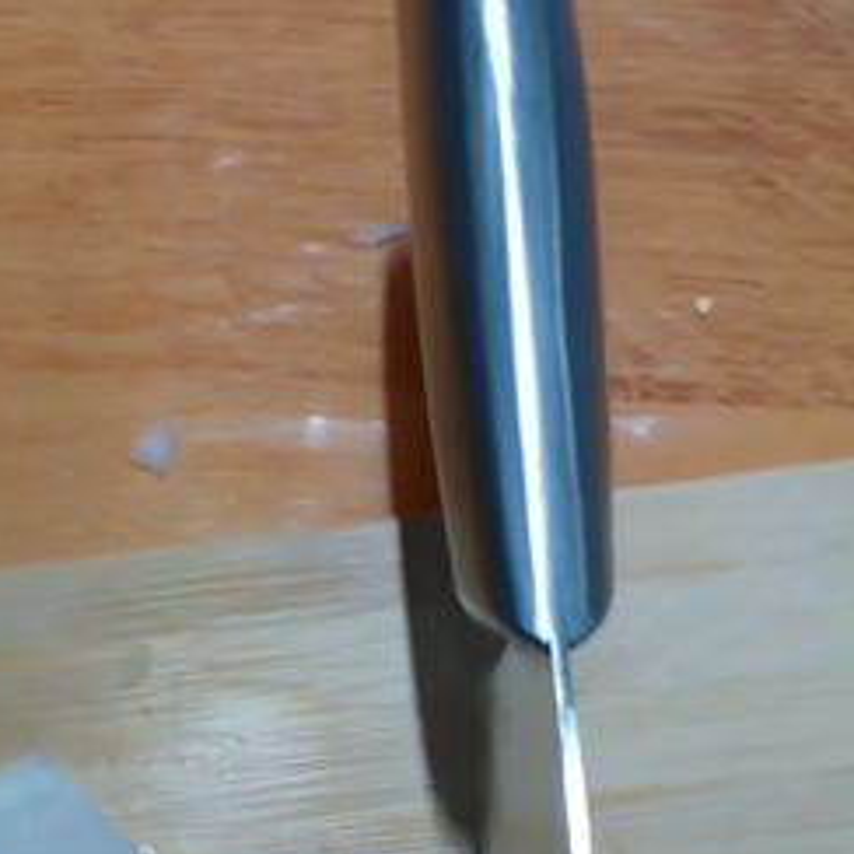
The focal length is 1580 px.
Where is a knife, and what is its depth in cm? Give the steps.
Position in the image: (540, 547)
Edges: (454, 545), (611, 535)
Apparent span = √((611 − 454)² + (545 − 535)²) = 157 px
Actual span ≈ 1.8 cm
Distance from the camera = focal length × actual span / apparent span = 1580 × 1.8 / 157 = 18.1 cm
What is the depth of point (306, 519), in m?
0.30
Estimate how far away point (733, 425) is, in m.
0.30
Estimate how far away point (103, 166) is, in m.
0.32
